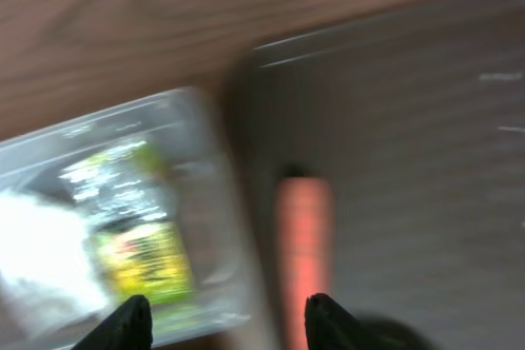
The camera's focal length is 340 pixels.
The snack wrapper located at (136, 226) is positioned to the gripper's left.
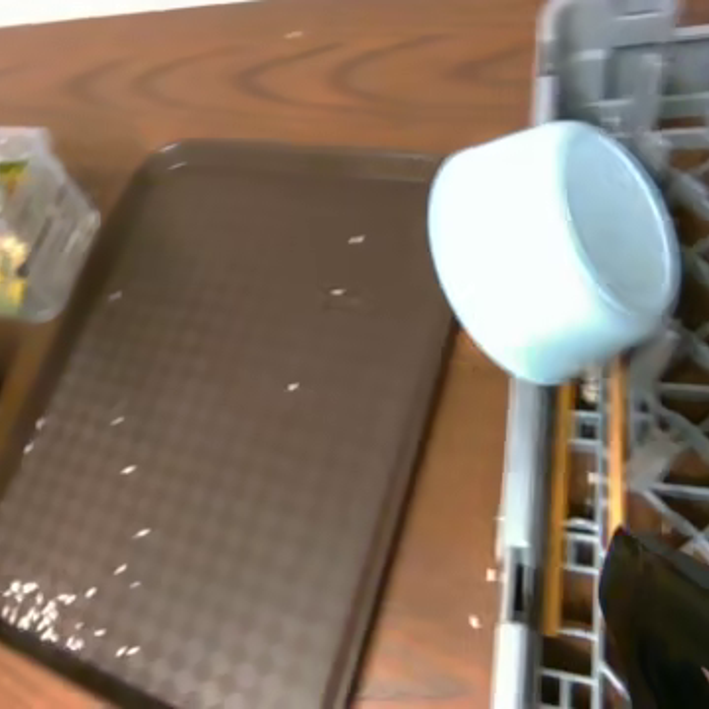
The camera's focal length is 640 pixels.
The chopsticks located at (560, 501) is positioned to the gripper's right.
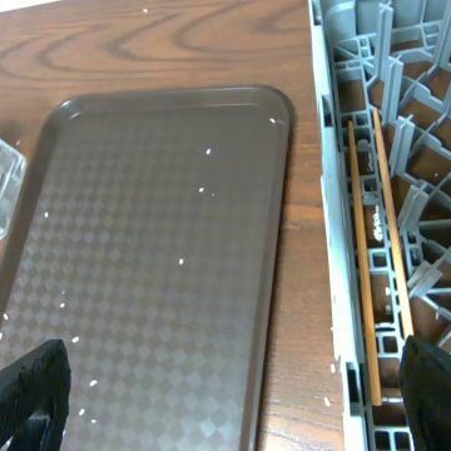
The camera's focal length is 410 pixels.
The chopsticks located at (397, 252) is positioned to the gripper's right.
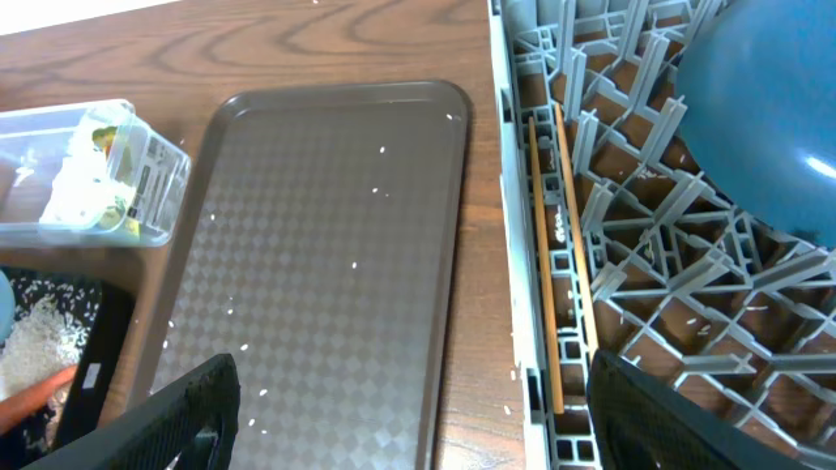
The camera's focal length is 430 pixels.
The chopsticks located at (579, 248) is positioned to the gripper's right.
